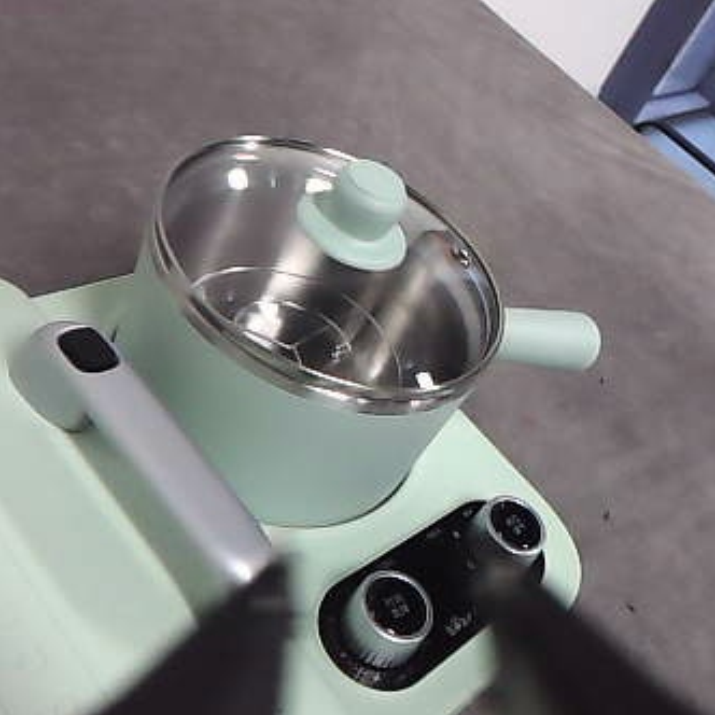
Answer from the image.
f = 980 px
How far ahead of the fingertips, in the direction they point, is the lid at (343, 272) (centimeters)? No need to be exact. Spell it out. Thirty centimetres
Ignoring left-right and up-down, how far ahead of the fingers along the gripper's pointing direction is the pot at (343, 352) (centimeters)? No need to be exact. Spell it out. Twenty-nine centimetres
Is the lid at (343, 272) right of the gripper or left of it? Left
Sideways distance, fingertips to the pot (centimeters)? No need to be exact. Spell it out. Left by two centimetres
